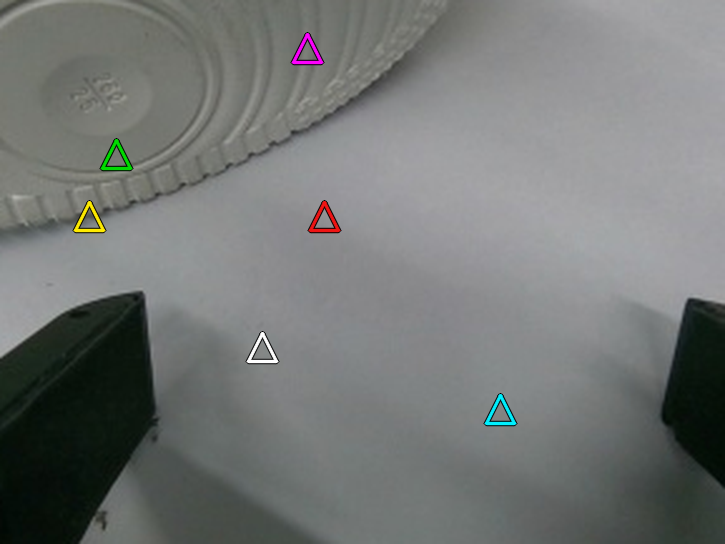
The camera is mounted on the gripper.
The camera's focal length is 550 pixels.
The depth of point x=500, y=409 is 11.2 cm.
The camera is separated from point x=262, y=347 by 11.6 cm.
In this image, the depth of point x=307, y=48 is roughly 11.6 cm.
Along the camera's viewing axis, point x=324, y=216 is 12.8 cm out.
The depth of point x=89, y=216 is 12.7 cm.
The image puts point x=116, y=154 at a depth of 11.4 cm.
